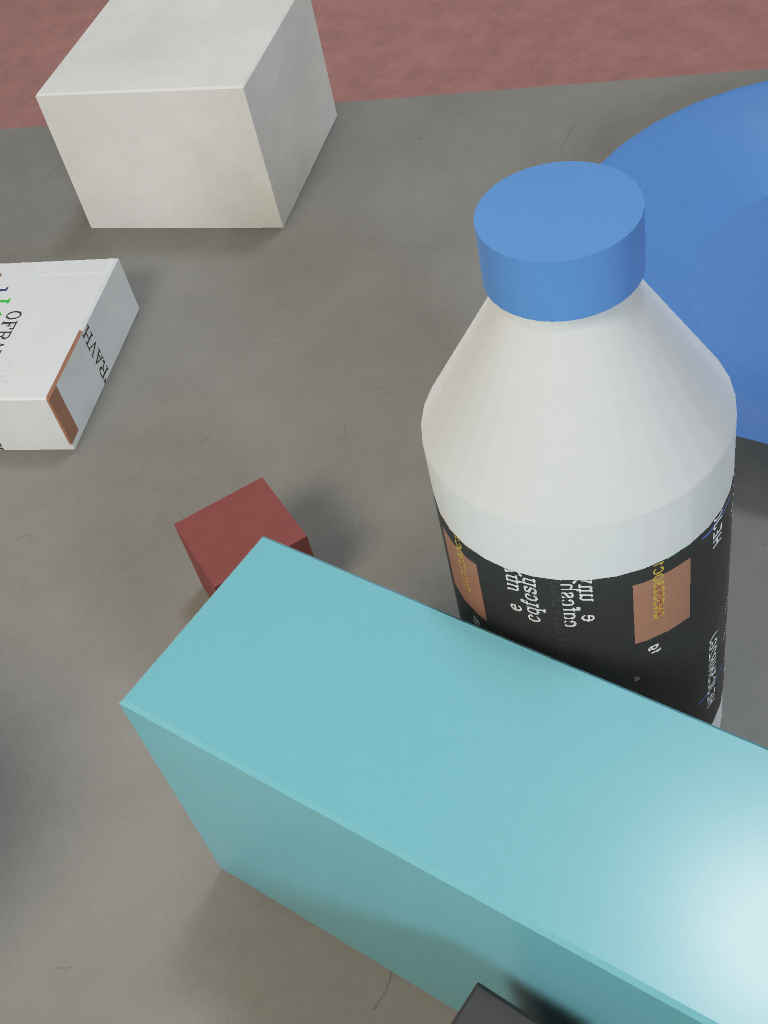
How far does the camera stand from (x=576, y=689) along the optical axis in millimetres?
241

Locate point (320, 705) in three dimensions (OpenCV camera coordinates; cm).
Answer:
(-1.3, 4.0, 24.9)

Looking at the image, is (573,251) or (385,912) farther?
(385,912)

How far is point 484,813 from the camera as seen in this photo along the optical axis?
227mm

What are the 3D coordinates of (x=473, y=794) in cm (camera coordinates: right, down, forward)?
(1.7, 5.4, 23.0)

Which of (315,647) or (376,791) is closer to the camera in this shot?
(376,791)

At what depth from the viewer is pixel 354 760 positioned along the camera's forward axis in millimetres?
239

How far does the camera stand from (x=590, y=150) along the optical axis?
510 millimetres

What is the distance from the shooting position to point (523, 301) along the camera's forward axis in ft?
0.698

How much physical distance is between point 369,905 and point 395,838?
0.138 ft

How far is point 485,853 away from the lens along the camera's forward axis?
0.221m

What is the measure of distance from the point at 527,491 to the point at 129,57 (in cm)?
35.0

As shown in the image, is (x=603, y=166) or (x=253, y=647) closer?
(x=603, y=166)

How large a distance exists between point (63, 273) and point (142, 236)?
65mm

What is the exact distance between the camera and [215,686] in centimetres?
25.7

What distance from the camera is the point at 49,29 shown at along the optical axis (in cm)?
262.8

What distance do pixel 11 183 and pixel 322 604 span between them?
15.52 inches

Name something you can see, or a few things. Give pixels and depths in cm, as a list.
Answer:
- box (191, 112): 47.8 cm
